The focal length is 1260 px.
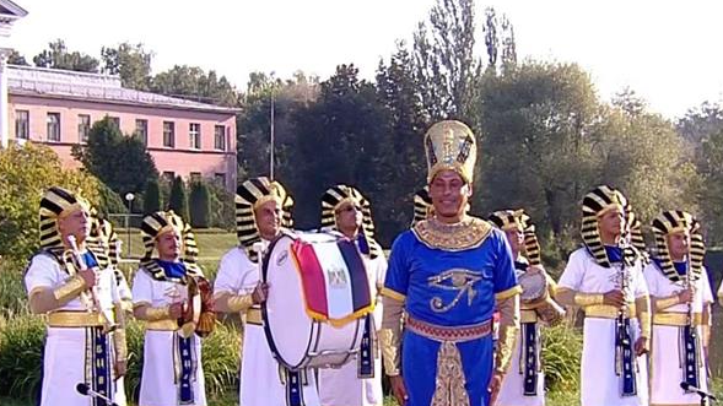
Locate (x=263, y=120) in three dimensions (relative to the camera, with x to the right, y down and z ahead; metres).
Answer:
(-4.39, -3.65, 56.28)

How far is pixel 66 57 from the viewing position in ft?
188

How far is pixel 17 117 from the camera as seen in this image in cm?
3762

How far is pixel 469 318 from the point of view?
7053 mm

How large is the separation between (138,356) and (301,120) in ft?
100.0

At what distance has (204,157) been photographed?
5659 centimetres

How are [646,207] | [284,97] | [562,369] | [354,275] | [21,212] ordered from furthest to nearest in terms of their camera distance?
[284,97]
[646,207]
[21,212]
[562,369]
[354,275]

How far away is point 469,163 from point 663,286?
495 cm

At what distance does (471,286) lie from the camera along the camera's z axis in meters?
7.04

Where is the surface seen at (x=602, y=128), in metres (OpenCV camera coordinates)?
(8.08, -2.50, 42.93)

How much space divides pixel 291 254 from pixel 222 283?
182 cm

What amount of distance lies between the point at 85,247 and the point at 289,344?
1.68 meters

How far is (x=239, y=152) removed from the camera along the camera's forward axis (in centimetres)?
5841

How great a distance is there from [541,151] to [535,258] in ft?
102

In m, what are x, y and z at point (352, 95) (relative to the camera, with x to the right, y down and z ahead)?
(-0.32, -3.89, 45.79)

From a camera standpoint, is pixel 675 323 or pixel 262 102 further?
pixel 262 102

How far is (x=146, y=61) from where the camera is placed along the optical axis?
206 feet

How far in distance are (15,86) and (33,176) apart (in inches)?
526

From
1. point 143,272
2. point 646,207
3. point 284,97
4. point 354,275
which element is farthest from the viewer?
point 284,97

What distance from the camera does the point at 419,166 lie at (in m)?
42.1

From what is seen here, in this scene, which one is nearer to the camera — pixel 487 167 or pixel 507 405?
pixel 507 405

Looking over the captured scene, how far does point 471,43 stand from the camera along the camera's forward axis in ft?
176
